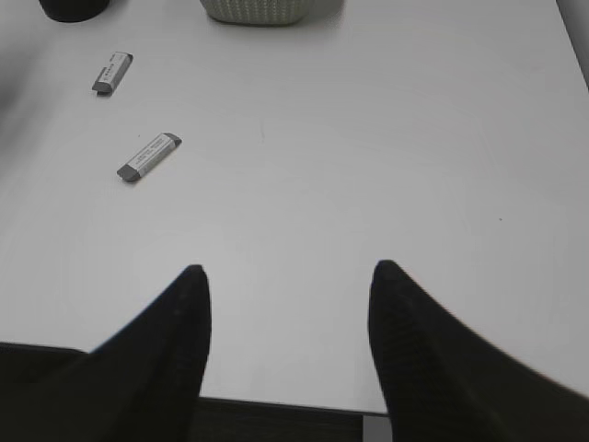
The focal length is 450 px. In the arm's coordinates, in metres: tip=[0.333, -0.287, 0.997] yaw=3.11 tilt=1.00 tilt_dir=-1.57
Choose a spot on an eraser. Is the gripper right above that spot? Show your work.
Eraser: at (111, 75)
Spot straight below the gripper: (303, 421)
Gap right in the image ≈ -0.183 m
Gap up in the image ≈ 0.316 m
Image right, in the arm's axes = (cos(yaw), sin(yaw)) = (cos(3.11), sin(3.11)) = (-1.000, 0.032)
Image up, in the arm's axes = (-sin(yaw), cos(yaw)) = (-0.032, -1.000)
Move = gap right × image right + gap up × image up = -0.183 × (-1.000, 0.032) + 0.316 × (-0.032, -1.000) = (0.173, -0.322) m
Target = tip + move = (0.333, -0.287) + (0.173, -0.322) = (0.506, -0.609) m
Length of the move = √(0.173² + (-0.322)²) = 0.366 m
Lined up (within 0.02 m)? 0.366 ≥ 0.02, so no
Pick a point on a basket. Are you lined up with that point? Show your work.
Basket: at (271, 13)
Spot straight below the gripper: (303, 421)
Gap right in the image ≈ -0.023 m
Gap up in the image ≈ 0.397 m
Image right, in the arm's axes = (cos(yaw), sin(yaw)) = (cos(3.11), sin(3.11)) = (-1.000, 0.032)
Image up, in the arm's axes = (-sin(yaw), cos(yaw)) = (-0.032, -1.000)
Move = gap right × image right + gap up × image up = -0.023 × (-1.000, 0.032) + 0.397 × (-0.032, -1.000) = (0.010, -0.398) m
Target = tip + move = (0.333, -0.287) + (0.010, -0.398) = (0.343, -0.685) m
Length of the move = √(0.010² + (-0.398)²) = 0.398 m
Lined up (within 0.02 m)? 0.398 ≥ 0.02, so no
